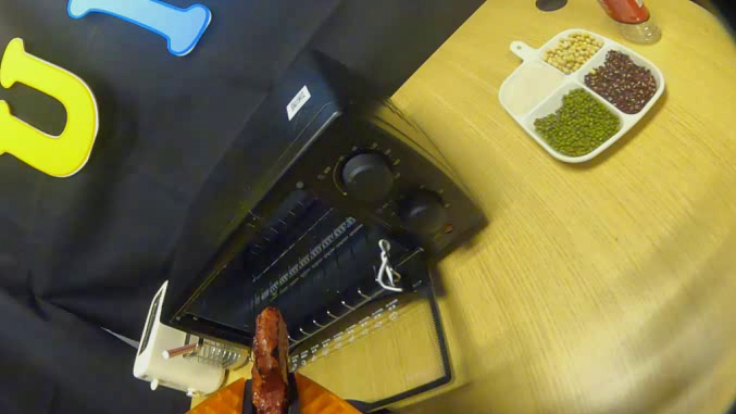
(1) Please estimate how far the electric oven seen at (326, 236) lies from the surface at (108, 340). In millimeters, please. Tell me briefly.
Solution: My estimate is 959 mm.
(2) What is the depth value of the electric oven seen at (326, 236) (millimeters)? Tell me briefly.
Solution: Roughly 424 mm.
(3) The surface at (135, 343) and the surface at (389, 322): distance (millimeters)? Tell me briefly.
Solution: About 979 mm.
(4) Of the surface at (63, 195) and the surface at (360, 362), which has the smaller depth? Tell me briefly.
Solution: Closer: the surface at (360, 362)
